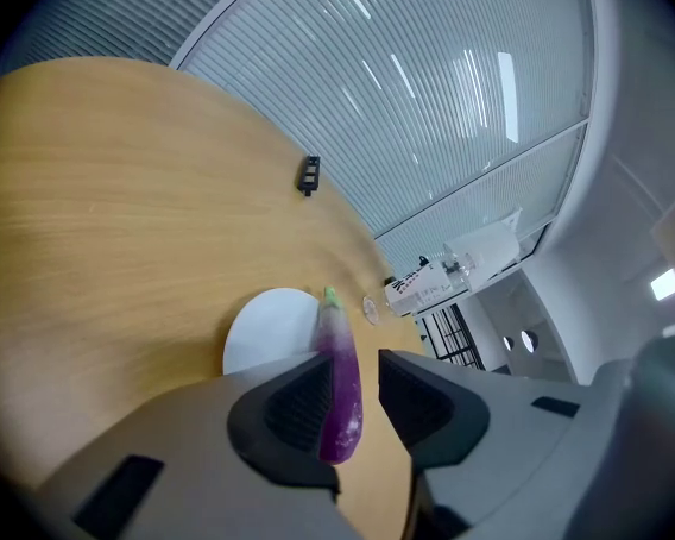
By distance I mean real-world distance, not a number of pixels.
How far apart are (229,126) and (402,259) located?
1.14 meters

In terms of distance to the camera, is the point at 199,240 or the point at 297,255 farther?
the point at 297,255

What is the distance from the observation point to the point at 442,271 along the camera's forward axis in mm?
261

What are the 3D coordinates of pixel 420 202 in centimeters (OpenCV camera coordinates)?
(40.5, -33.2, 79.9)

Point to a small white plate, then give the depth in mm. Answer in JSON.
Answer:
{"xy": [266, 332], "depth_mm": 143}

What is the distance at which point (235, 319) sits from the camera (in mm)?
125

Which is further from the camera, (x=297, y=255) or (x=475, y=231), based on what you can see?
(x=475, y=231)

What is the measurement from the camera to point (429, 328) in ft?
8.79

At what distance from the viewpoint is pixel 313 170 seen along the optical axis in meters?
0.40

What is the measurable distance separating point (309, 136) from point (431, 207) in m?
0.67

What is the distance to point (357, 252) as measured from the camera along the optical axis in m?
0.46

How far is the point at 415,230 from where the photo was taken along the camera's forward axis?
944mm

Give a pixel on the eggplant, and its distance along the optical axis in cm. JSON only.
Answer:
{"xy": [341, 384], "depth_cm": 13.4}

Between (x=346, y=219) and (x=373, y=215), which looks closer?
(x=346, y=219)

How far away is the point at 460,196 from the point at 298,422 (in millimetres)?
1073

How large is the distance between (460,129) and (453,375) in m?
0.86

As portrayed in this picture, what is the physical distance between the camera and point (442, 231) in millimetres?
995

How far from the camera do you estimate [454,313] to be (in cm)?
249.8

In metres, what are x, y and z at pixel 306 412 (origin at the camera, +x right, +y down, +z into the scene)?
(-0.017, 0.070, 0.077)
